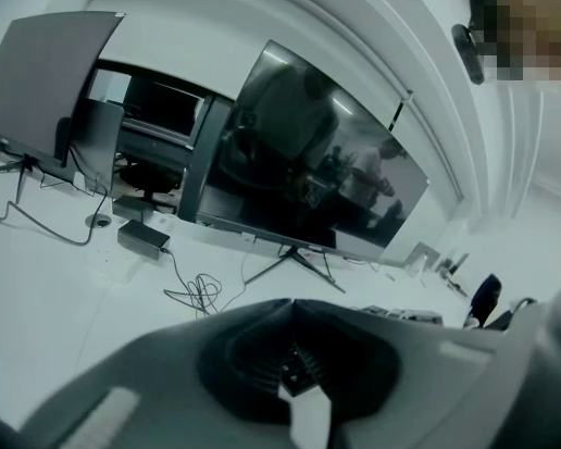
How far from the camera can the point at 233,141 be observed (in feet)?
0.878

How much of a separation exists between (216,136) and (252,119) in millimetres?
483

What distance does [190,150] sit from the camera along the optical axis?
654mm

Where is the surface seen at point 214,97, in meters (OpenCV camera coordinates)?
(-0.283, -0.527, 0.556)

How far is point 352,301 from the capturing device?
1.556 ft

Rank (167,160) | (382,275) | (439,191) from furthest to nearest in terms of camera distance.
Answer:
(439,191) → (382,275) → (167,160)

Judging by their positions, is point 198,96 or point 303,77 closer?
point 303,77

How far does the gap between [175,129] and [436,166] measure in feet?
6.068

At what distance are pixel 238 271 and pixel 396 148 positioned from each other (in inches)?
20.27

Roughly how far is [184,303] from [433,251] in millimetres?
1719

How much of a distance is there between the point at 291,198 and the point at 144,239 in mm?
299

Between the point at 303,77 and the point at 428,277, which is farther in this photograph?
the point at 428,277

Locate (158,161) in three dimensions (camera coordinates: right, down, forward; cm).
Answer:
(-58.2, -29.1, 65.2)

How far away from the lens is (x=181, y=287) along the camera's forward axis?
283 millimetres

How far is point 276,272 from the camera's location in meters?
0.457

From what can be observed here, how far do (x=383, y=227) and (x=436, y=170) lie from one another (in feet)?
4.080

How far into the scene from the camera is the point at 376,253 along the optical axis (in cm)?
54.7

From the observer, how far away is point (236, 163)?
0.948ft

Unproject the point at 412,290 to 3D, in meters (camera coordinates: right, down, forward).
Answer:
(0.766, 0.400, 0.758)

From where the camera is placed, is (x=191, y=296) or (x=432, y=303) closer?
(x=191, y=296)

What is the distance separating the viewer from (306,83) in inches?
9.34

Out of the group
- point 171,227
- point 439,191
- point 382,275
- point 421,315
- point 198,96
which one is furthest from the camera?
point 439,191

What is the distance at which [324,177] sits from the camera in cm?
34.4
